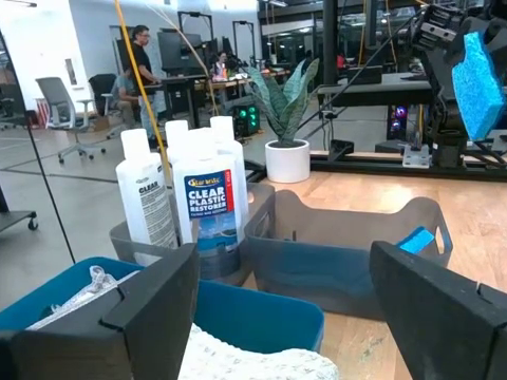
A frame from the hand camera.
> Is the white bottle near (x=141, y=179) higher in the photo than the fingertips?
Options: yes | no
yes
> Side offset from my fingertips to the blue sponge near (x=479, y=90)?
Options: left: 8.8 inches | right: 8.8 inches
right: 8.8 inches
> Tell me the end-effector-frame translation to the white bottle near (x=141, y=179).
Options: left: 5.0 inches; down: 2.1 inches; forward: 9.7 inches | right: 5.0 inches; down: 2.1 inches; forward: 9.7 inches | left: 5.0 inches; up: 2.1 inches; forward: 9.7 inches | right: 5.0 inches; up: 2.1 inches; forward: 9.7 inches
left: 5.0 inches; down: 2.1 inches; forward: 9.7 inches
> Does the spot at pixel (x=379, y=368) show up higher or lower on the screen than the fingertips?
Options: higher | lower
lower
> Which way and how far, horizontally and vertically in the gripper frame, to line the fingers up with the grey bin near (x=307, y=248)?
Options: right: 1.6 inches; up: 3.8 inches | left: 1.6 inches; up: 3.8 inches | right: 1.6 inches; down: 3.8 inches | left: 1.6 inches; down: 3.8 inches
right: 1.6 inches; down: 3.8 inches
